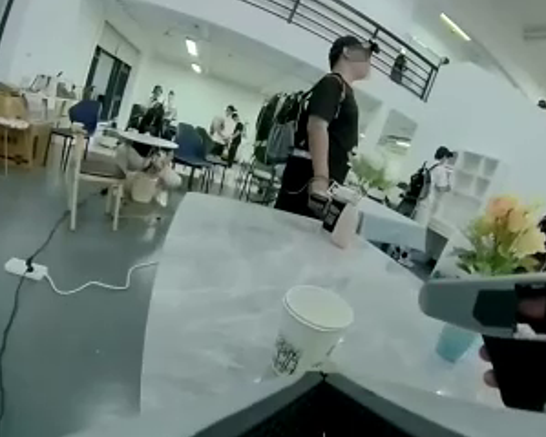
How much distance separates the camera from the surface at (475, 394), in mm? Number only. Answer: 286
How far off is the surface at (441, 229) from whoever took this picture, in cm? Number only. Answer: 341.8
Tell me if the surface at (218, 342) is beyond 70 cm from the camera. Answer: No.
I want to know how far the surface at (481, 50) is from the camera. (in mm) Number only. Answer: 4276
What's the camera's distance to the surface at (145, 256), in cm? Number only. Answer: 184.3
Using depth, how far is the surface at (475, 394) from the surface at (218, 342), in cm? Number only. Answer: 37.1
